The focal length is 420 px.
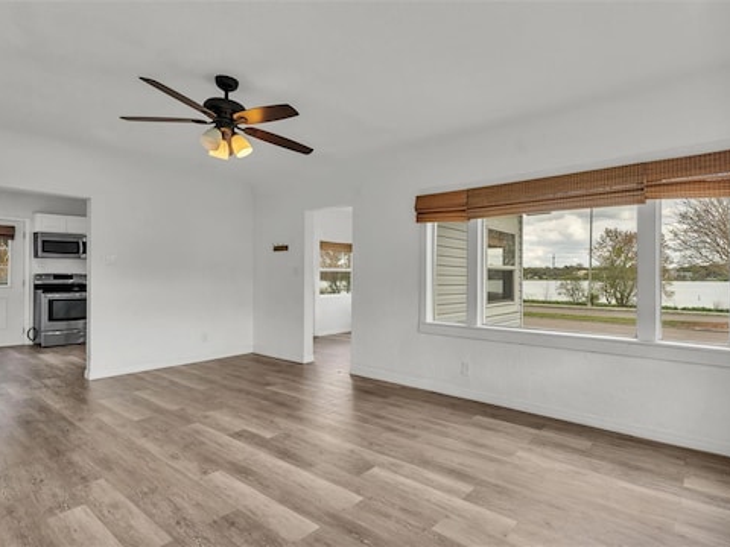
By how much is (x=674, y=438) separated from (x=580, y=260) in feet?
4.87

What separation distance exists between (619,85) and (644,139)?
426mm

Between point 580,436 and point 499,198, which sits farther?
point 499,198

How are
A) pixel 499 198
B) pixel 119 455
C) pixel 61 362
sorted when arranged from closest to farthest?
pixel 119 455, pixel 499 198, pixel 61 362

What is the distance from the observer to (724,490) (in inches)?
83.7

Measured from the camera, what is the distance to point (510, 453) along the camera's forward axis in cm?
272

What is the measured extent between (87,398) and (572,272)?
15.2 ft

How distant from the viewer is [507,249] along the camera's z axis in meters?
3.97

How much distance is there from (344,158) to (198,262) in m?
2.55

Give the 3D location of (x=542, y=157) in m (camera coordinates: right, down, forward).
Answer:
(1.52, -1.00, 3.43)

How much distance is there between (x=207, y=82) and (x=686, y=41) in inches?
122

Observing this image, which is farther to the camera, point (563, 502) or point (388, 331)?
point (388, 331)

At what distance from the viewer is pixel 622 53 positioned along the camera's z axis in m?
2.43

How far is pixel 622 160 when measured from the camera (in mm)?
2980

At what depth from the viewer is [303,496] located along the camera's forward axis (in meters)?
2.31

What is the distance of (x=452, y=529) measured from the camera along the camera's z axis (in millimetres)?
1943

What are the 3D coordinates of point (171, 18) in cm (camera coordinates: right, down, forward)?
(-103, -138, 238)

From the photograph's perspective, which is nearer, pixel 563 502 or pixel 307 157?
pixel 563 502

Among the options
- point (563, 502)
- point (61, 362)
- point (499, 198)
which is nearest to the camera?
point (563, 502)

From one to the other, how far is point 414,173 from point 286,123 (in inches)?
53.8

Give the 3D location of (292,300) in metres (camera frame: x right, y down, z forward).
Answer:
(-0.96, 0.36, 5.90)

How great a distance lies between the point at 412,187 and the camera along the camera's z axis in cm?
444

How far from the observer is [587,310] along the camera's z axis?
3.31 m
